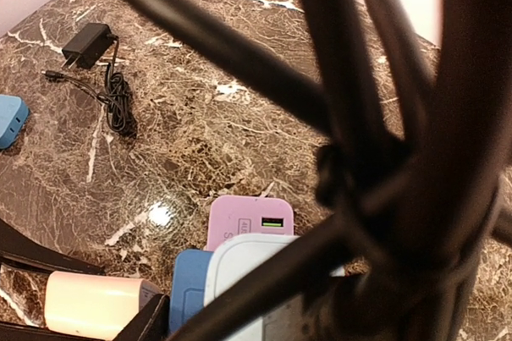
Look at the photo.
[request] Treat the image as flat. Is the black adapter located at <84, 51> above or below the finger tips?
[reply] above
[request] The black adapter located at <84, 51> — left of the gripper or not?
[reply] yes
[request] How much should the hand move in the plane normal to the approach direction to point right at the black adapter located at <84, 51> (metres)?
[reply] 0.173 m left, then 0.083 m up
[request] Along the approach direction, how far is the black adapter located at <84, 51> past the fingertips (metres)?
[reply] 0.208 m
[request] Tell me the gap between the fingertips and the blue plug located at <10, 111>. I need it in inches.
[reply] 11.5 in
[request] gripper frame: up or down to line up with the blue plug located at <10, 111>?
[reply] up
